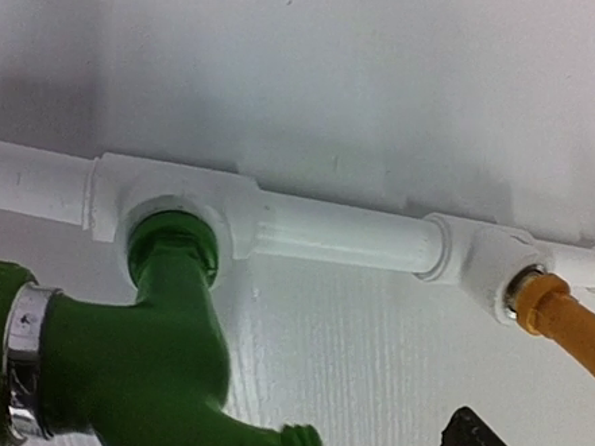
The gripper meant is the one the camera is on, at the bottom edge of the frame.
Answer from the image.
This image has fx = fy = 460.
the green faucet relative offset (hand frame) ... Left 0.032 metres, then up 0.030 metres, then back 0.011 metres.
